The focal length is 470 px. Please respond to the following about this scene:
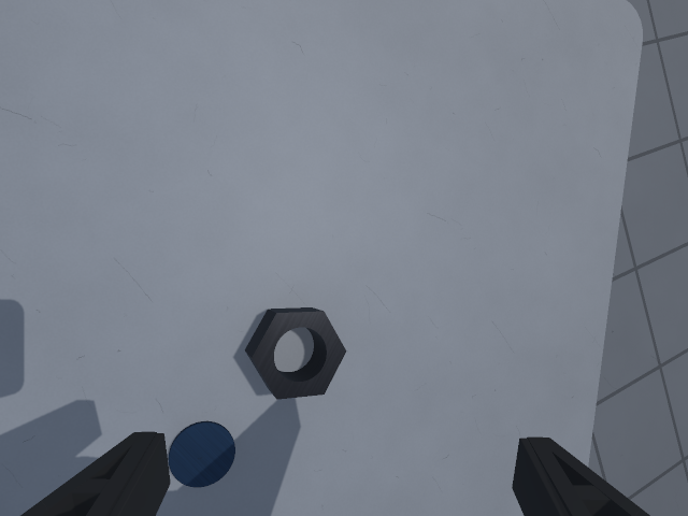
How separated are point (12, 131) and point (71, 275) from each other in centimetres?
5.2

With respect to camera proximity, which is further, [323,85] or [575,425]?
[575,425]

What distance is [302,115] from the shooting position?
7.79 inches

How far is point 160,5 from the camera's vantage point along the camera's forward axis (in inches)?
7.04

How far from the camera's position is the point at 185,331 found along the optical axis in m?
0.181

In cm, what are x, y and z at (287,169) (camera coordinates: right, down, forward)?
(-2.3, -3.7, 19.5)

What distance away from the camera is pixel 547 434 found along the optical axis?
0.242 meters

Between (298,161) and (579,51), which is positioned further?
(579,51)

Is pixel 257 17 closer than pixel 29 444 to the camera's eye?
No

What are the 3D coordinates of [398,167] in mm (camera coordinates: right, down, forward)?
(24, -41, 213)

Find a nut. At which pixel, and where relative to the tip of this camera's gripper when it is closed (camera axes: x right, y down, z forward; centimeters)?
[316,366], offset (-1.0, -0.2, 8.4)

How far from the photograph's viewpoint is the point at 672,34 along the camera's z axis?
10.93 inches

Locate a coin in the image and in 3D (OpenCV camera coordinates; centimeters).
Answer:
[201, 454], at (-5.4, 7.5, 18.1)

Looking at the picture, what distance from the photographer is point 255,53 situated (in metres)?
0.191

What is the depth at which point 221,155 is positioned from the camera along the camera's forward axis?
18.6 cm

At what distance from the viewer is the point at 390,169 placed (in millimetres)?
212

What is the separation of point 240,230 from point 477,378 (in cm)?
13.2

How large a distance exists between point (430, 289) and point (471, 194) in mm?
51
